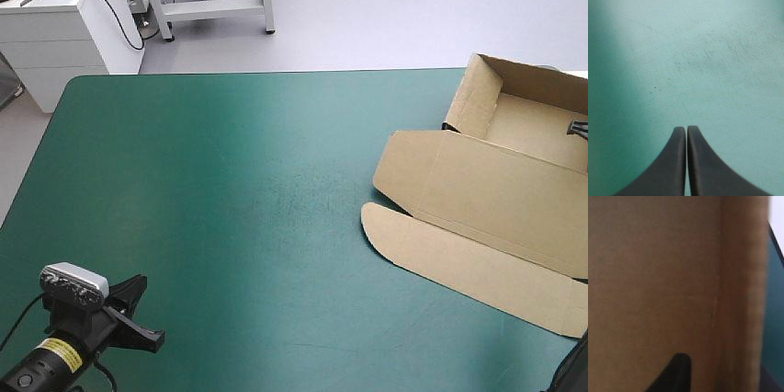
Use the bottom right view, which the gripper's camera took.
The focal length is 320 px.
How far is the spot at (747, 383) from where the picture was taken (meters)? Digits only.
0.097
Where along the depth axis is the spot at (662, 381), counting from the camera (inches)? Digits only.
3.8
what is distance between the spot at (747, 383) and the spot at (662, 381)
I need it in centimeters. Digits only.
2.5
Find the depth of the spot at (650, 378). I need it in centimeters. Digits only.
19.4
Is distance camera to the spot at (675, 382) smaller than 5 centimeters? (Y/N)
N.
